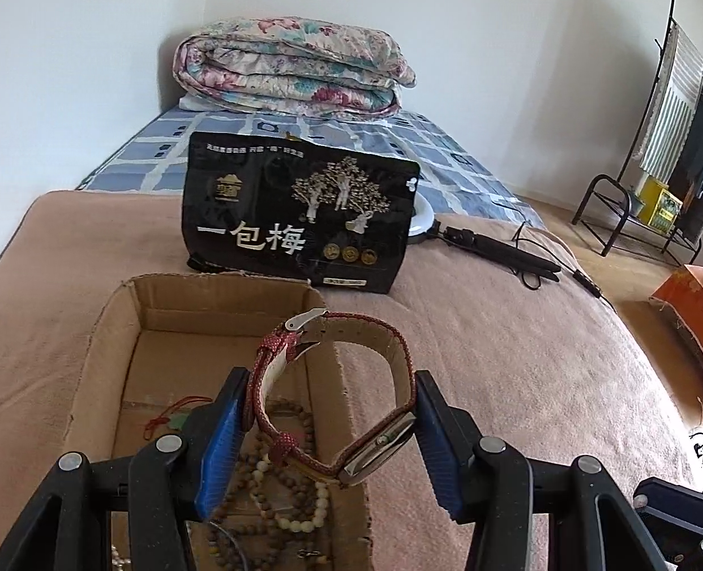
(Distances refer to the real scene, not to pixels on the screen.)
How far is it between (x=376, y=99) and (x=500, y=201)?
53.2 cm

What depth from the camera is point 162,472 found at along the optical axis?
6.2 cm

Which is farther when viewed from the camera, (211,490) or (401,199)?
(401,199)

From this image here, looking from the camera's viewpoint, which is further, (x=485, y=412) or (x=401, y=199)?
(x=401, y=199)

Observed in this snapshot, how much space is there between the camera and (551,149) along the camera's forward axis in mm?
1687

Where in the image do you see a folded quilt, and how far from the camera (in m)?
[293,67], 0.887 m

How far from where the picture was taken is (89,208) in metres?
0.390

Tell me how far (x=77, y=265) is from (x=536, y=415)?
53.5 cm

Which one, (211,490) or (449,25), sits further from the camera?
(449,25)

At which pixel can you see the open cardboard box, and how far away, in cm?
(225, 301), 28.4 cm

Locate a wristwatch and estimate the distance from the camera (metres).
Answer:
(361, 443), 0.096 metres

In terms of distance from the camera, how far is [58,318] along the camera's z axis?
25.9cm

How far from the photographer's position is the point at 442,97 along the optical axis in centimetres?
145.8

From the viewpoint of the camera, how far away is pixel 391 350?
0.402 ft

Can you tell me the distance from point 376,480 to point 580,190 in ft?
7.739

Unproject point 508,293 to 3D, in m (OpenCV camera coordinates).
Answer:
(0.222, 0.012, 0.462)

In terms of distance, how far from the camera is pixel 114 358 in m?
0.221

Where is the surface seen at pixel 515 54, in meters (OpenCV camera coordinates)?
(0.837, -1.136, 1.315)

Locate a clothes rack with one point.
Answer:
[678, 140]

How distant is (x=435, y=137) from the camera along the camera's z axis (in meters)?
1.157

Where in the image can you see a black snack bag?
(299,225)

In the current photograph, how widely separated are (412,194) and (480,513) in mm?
323
